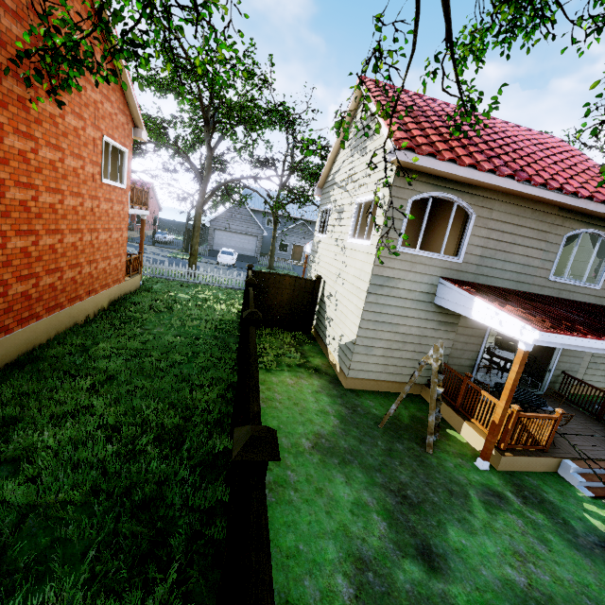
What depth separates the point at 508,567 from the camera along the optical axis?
432 cm

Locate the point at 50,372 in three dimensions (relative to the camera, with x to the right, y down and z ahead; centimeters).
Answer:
(-569, 159, 684)

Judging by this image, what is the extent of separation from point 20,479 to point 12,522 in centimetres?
72

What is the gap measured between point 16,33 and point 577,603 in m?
12.9

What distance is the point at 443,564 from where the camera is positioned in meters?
4.19

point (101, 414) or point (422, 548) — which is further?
point (101, 414)

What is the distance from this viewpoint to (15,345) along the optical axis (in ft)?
22.5

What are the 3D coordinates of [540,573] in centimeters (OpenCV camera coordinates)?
(340, 388, 433)

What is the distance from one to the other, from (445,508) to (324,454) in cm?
221

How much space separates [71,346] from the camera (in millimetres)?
8031

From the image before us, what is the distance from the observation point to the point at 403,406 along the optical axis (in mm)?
8352

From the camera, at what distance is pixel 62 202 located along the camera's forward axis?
25.7ft

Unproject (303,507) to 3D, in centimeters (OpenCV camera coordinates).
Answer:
(2, 316, 467)

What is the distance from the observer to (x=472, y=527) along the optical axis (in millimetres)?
4867

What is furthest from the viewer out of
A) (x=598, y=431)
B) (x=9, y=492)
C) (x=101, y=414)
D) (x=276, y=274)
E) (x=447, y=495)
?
(x=276, y=274)

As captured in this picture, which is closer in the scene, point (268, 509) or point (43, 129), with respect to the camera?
point (268, 509)

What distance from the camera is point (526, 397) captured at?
762 centimetres

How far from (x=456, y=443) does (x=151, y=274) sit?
17329 mm

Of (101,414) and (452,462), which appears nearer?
(101,414)

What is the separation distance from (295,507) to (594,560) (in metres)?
4.73

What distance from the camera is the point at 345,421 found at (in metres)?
7.13

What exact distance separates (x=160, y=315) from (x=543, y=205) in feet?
43.1

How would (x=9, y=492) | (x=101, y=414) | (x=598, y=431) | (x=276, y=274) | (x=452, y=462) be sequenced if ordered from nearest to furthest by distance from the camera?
(x=9, y=492) < (x=101, y=414) < (x=452, y=462) < (x=598, y=431) < (x=276, y=274)
